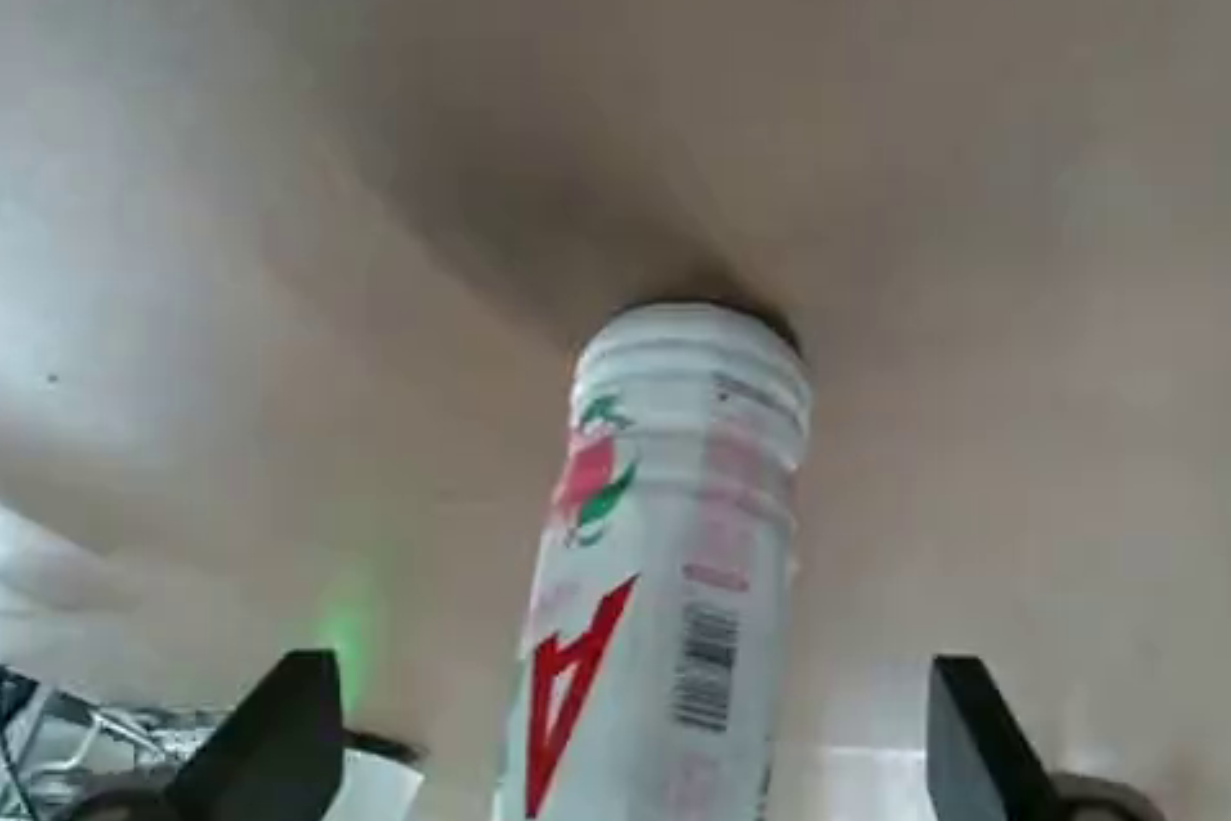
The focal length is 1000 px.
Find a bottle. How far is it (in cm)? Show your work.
Location: (652, 588)
Opposite edges: (529, 602), (785, 632)
Span in the image = √((785 - 529)² + (632 - 602)²) = 258 px
Actual span ≈ 6.0 cm
Depth = focal length · actual span / span in the image = 1000 · 6.0 / 258 = 23.3 cm
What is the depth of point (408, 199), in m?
0.247
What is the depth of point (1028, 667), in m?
0.476
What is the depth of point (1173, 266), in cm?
23.3
